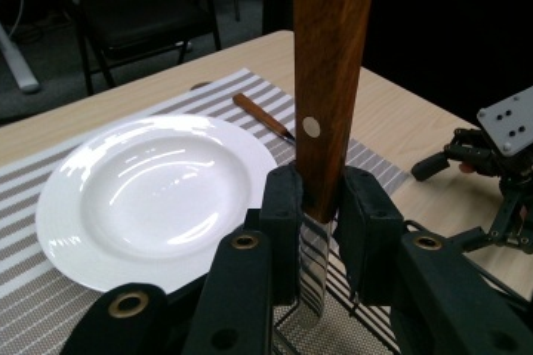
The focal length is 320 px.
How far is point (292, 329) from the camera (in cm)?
25.2
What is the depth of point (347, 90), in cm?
7.6
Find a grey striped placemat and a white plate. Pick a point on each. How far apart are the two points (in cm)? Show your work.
Grey striped placemat: at (33, 303), depth ≈ 24.8 cm
White plate: at (153, 190), depth ≈ 32.3 cm
Difference in the image plane ≈ 10.6 cm
Depth difference = 32.3 - 24.8 = 7.5 cm
Total distance = √(difference in the image plane² + depth difference²) = √(10.6² + 7.5²) = 13.0 cm
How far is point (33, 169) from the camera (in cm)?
33.6
